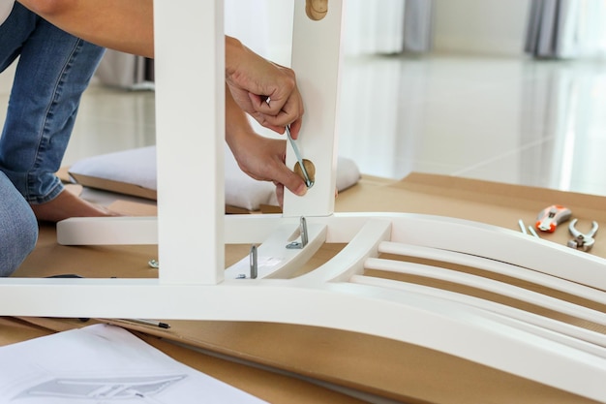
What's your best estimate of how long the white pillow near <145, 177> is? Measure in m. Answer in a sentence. The real-world length of the white pillow near <145, 177> comes to approximately 0.45 meters.
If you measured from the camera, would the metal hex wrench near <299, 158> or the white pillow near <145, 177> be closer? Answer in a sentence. Comparing how far the metal hex wrench near <299, 158> and the white pillow near <145, 177> are from the camera, the nearer is the metal hex wrench.
